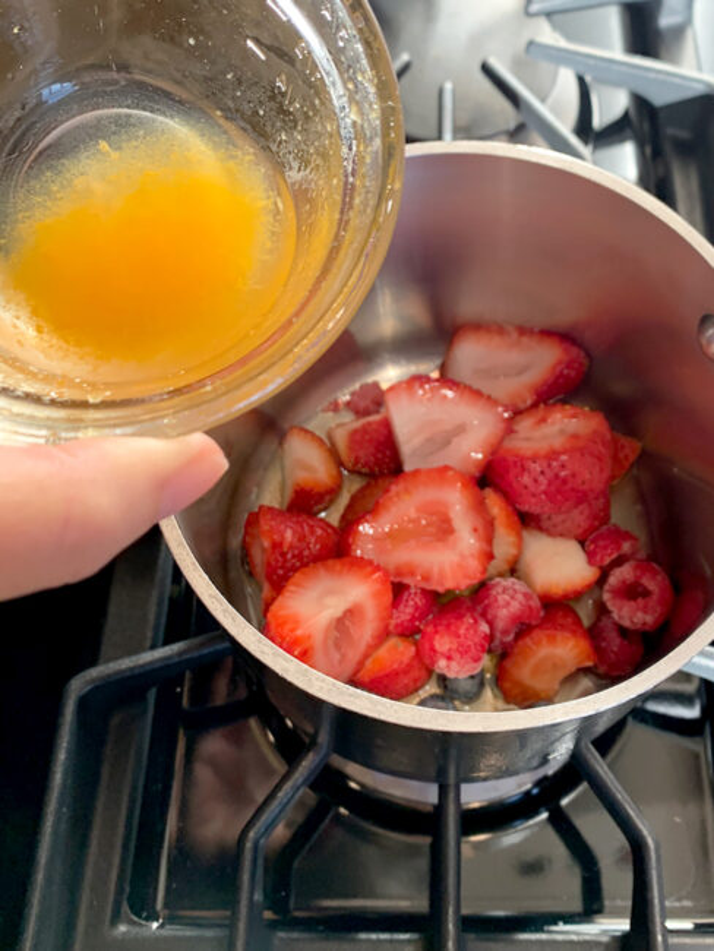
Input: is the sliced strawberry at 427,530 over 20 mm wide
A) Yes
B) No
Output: A
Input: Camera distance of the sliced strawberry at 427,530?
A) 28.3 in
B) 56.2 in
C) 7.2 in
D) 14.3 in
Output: D
